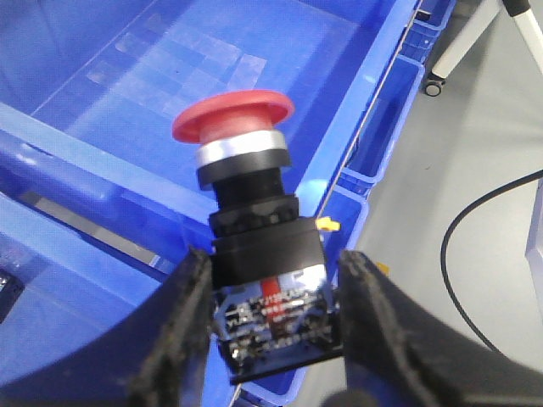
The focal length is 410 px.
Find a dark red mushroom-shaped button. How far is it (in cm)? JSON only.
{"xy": [232, 114], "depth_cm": 12.1}
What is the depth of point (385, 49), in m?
0.32
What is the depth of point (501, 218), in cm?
115.6
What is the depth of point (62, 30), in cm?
42.3
